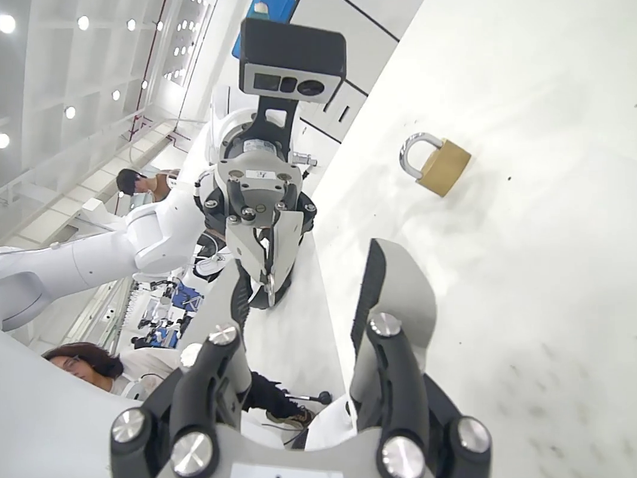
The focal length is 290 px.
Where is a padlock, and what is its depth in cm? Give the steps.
Location: (446, 164)
Endpoints: (418, 183), (443, 139)
Span in pixels = √((443 − 418)² + (183 − 139)²) = 51 px
Actual span ≈ 4.3 cm
Depth = focal length × actual span / span in pixels = 290 × 4.3 / 51 = 24.5 cm
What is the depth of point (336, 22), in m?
1.756
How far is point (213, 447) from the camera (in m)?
0.057
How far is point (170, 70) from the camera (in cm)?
538.1
